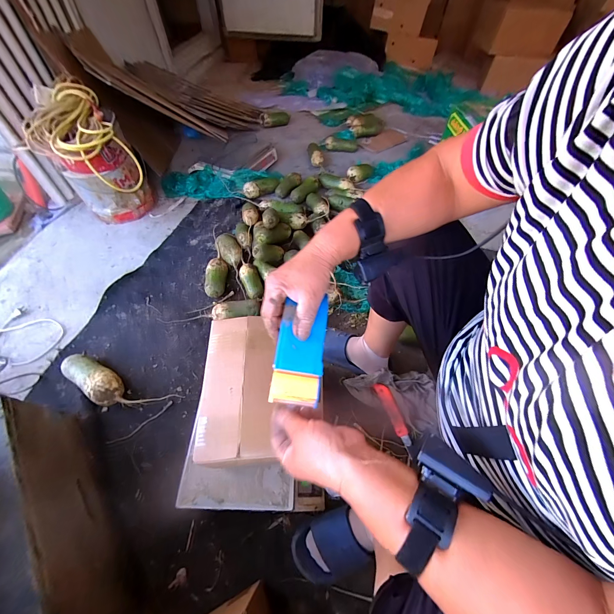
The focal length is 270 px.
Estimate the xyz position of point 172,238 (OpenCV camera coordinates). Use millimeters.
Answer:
(-543, -276, 1077)

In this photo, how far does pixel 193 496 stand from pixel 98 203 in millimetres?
1062

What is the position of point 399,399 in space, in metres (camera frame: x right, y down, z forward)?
(0.243, 0.242, 0.700)

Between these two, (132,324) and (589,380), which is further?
(132,324)

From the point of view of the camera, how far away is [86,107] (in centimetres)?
85.6

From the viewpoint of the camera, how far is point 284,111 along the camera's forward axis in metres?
1.48

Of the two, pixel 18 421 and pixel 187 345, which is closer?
pixel 18 421

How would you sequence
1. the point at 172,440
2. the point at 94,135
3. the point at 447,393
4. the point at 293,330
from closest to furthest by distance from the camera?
the point at 293,330 → the point at 447,393 → the point at 172,440 → the point at 94,135

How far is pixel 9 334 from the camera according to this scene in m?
0.82

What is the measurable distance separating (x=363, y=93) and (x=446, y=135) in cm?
61.1

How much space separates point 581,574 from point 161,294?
1.04 m

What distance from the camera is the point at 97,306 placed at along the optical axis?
2.880ft

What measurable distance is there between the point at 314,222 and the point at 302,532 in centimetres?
93.9

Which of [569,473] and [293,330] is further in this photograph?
[293,330]

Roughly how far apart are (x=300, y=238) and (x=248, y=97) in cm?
105.4

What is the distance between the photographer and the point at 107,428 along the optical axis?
684mm

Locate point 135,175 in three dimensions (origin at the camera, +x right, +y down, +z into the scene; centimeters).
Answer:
(-66.2, -50.9, 102.9)

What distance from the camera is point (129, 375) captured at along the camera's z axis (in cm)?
76.6

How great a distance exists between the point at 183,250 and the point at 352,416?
2.838 ft

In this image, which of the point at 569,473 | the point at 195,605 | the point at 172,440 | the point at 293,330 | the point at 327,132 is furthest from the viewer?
the point at 327,132

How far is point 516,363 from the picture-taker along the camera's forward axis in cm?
25.3

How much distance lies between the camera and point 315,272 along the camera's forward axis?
0.34m

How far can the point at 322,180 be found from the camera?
1.20 m
